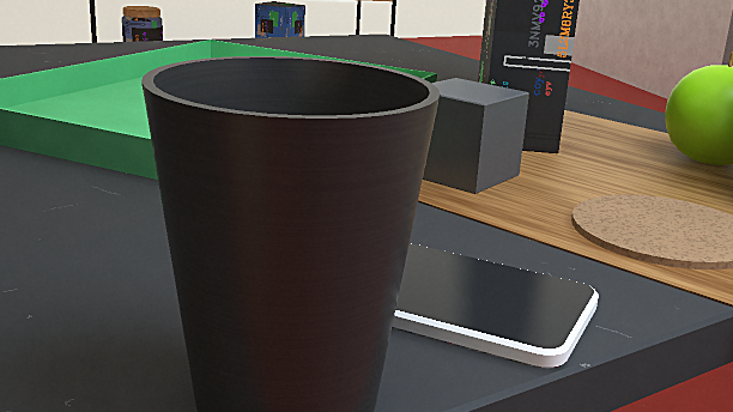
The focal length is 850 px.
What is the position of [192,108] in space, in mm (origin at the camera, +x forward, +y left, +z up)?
(215, 43, 24)

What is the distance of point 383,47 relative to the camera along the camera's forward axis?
38.74 inches

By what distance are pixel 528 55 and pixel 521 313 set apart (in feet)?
0.912

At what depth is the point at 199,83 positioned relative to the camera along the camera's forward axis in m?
0.271

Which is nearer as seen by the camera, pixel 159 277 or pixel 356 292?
pixel 356 292

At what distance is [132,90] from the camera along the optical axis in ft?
2.234

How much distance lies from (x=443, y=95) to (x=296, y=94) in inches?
8.54

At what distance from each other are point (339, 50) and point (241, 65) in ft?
2.208

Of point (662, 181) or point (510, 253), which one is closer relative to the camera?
point (510, 253)

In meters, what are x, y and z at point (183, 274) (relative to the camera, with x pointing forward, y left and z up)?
(0.245, 0.052, -0.020)

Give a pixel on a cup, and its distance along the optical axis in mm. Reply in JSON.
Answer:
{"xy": [288, 234], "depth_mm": 223}

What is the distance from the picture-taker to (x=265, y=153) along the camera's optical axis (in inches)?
8.40

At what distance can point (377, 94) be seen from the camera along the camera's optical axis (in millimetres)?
279

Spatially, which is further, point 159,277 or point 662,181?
point 662,181

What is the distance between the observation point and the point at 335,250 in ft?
0.750

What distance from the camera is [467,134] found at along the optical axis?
48.7 centimetres

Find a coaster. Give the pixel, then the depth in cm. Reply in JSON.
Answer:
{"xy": [667, 231], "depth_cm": 44.0}

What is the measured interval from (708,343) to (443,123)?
20.1 centimetres

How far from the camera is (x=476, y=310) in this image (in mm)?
334

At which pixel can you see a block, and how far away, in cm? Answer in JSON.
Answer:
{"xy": [476, 135], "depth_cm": 48.4}
